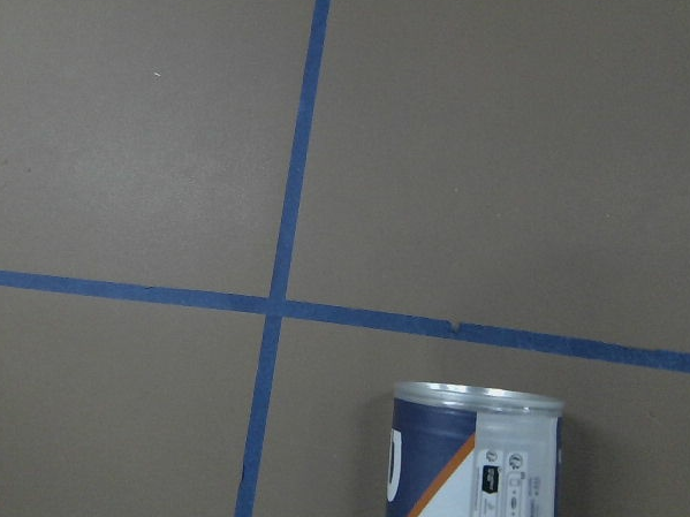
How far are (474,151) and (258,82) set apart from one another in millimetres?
142

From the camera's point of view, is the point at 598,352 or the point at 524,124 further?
the point at 524,124

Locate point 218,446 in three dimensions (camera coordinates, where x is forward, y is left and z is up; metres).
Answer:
(0.303, 0.072, -0.107)

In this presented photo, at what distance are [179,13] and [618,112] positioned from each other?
284 mm

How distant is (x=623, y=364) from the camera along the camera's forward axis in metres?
0.279

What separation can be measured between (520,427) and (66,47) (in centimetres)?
37.4

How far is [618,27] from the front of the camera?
0.312m

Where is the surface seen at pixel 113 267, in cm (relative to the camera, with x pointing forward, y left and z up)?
(33.3, 14.5, -0.6)

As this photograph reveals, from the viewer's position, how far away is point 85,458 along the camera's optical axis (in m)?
0.313

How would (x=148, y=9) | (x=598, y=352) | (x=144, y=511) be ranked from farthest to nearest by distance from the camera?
(x=148, y=9), (x=144, y=511), (x=598, y=352)

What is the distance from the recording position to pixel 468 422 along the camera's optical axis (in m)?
0.224

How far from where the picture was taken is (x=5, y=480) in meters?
0.318

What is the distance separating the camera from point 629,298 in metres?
0.284

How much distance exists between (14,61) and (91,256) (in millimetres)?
161

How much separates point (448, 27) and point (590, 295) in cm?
18.0

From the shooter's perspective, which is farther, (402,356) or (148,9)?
(148,9)

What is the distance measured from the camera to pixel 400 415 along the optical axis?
0.242 meters

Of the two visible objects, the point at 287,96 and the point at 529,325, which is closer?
the point at 529,325

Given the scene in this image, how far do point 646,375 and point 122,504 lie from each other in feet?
0.971

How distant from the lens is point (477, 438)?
0.731 ft

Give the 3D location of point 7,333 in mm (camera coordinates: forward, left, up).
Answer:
(336, 215, -48)

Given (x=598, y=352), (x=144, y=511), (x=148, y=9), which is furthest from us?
(x=148, y=9)

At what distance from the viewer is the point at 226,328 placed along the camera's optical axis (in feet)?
1.032
